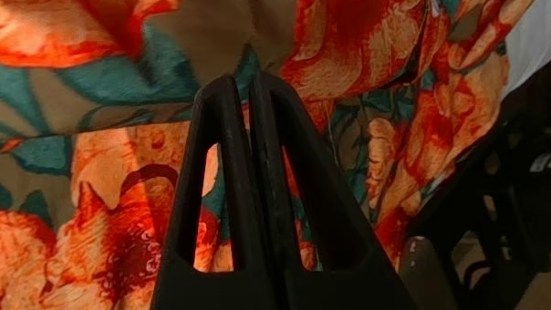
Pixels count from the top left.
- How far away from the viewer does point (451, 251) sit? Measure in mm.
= 510
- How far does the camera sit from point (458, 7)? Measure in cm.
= 37.0
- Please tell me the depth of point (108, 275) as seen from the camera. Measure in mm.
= 268
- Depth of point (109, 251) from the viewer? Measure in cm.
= 26.6
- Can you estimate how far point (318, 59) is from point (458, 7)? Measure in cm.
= 17.6
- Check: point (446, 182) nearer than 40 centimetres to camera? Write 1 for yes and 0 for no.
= 0
